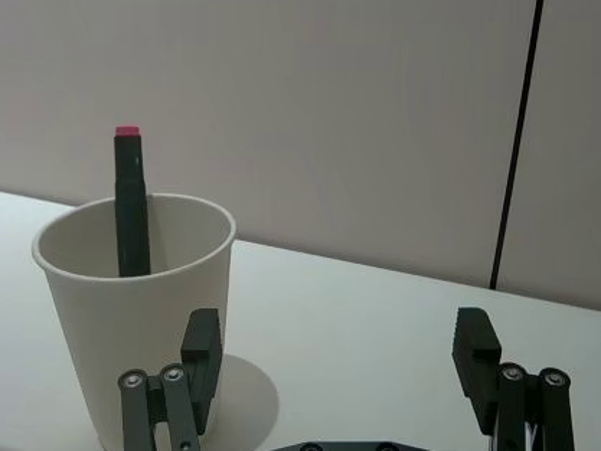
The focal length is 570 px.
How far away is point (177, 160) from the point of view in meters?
0.495

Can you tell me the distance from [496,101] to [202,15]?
0.746 ft

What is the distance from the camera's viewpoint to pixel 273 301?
415mm

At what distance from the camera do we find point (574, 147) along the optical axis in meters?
0.371

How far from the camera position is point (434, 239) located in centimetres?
43.8

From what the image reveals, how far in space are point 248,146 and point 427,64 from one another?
0.159 metres

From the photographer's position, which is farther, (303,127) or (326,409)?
(303,127)

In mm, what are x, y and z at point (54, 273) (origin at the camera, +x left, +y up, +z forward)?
(97, -19, 223)

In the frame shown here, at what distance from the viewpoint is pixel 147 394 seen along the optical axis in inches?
5.81

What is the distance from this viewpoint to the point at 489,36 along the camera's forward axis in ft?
1.189

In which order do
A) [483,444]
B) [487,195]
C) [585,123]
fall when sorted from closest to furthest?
[483,444] → [585,123] → [487,195]

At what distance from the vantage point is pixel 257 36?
0.421 m

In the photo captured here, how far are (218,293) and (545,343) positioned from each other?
0.236 m

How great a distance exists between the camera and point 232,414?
0.312 meters

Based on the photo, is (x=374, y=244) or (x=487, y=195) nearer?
(x=487, y=195)

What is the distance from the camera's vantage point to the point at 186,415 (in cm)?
14.3

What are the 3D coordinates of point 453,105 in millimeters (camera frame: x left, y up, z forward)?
(-106, 83, 389)

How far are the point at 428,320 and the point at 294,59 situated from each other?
0.696ft

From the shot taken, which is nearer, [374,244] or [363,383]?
[363,383]

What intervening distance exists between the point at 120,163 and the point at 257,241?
0.760 feet

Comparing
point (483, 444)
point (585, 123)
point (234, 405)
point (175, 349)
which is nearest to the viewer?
point (175, 349)

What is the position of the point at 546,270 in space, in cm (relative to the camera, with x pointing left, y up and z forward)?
(-18.0, -3.3, 41.4)

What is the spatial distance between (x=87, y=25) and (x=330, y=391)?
360 mm
